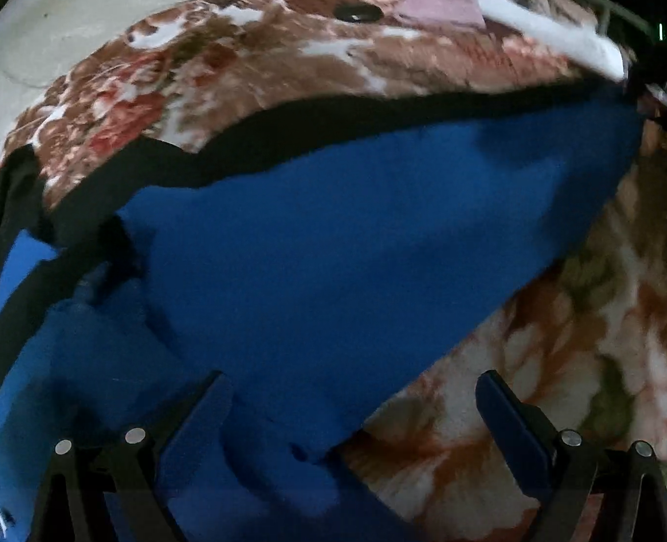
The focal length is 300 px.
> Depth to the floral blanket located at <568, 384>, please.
I'd say 4.3 in.
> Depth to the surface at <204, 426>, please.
I'd say 3.2 in.
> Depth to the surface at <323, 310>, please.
I'd say 5.2 in.
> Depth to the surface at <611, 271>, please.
I'd say 5.3 in.
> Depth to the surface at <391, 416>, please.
I'd say 4.6 in.
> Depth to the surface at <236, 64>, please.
I'd say 12.2 in.
